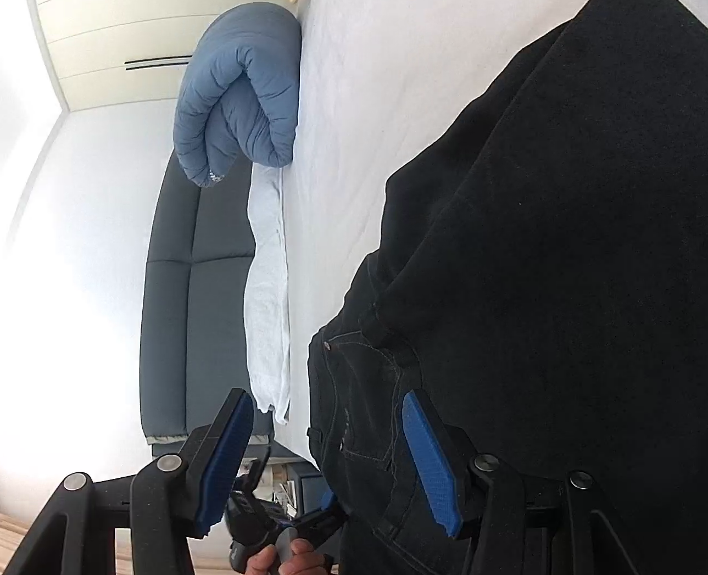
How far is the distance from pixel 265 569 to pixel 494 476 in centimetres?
32.7

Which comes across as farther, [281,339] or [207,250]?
[207,250]

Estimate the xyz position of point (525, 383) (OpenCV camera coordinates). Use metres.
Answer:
(0.067, 0.035, 0.117)

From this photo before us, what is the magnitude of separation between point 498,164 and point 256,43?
3.044 feet

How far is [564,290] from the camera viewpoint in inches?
4.04

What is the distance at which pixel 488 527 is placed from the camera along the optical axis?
0.054 m

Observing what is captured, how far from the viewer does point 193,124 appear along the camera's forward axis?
90.1 centimetres

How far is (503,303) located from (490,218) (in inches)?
1.36

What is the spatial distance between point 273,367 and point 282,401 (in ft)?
0.379

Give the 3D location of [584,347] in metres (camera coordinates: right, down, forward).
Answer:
(0.076, 0.018, 0.093)

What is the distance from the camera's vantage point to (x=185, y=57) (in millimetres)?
2346

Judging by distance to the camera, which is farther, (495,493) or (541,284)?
(541,284)

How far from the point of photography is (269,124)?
964 mm

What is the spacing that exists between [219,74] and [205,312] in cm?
100.8

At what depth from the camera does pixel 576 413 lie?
0.092 meters

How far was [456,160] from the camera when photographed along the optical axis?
0.160m

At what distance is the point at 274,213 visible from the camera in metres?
1.270

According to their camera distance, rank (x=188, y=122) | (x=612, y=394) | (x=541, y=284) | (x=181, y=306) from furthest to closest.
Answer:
(x=181, y=306) > (x=188, y=122) > (x=541, y=284) > (x=612, y=394)

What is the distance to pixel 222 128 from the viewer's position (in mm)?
961

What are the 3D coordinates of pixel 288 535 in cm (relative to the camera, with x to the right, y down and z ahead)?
(-6.1, 23.7, 26.4)

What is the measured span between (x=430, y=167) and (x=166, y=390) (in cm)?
149.4

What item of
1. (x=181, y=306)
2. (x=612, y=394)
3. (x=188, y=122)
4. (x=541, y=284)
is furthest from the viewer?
(x=181, y=306)

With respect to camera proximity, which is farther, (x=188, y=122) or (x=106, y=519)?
(x=188, y=122)
